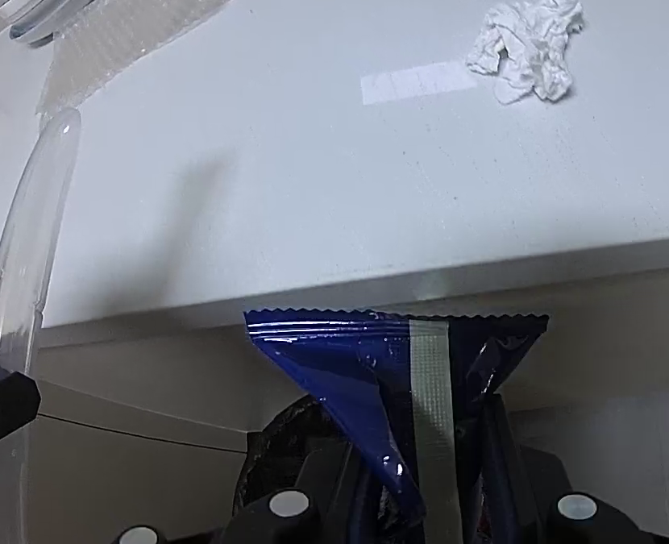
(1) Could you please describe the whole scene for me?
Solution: A gripper at the bottom of the view holds a shiny dark blue wrapper in front of the edge of a white tabletop. On the table are a crumpled white tissue, a strip of pale tape and a piece of bubble wrap, while a clear, curved plastic object stands at the left. Below the table, a round opening with a black lining is partly visible behind the gripper.
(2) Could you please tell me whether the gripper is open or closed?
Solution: The gripper is closed on an item held between its fingers.
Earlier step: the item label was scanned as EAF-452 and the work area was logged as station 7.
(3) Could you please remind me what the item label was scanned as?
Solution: The item label was scanned as EAF-452.
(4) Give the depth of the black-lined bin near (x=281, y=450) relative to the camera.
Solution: 45 cm.
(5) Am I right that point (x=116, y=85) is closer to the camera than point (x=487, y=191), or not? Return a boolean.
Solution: False
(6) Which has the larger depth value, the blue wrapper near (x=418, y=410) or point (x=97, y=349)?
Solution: Point (x=97, y=349).
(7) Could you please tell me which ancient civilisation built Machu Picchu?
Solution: Machu Picchu was built by the Inca civilisation.
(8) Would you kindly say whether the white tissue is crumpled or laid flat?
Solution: The white tissue is crumpled into a loose ball.
